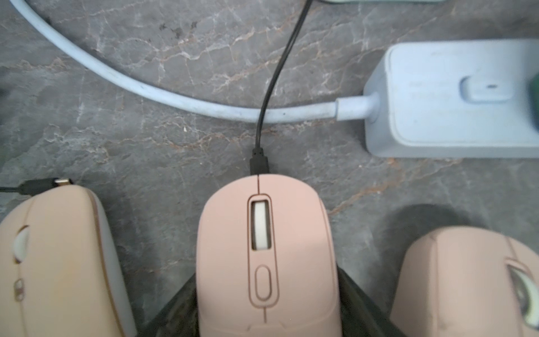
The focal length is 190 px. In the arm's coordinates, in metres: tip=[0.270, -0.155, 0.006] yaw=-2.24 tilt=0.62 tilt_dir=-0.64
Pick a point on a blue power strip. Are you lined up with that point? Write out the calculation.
Blue power strip: pixel (451, 99)
Where the gripper would land, going straight down: (268, 276)
Error right in the picture ≈ 0.076 m
Error up in the picture ≈ 0.074 m
Picture right, in the arm's axes = (cos(yaw), sin(yaw)) = (cos(-2.24), sin(-2.24)) = (-0.620, -0.784)
Picture up, in the arm's axes = (-sin(yaw), cos(yaw)) = (0.784, -0.620)
Move = error right · picture right + error up · picture up = 0.076 · (-0.620, -0.784) + 0.074 · (0.784, -0.620) = (0.011, -0.105) m
Target = tip + move = (0.270, -0.155) + (0.011, -0.105) = (0.281, -0.260) m
Length of the move = √(0.011² + (-0.105)²) = 0.106 m
Lined up (within 0.02 m)? 0.106 ≥ 0.02, so no
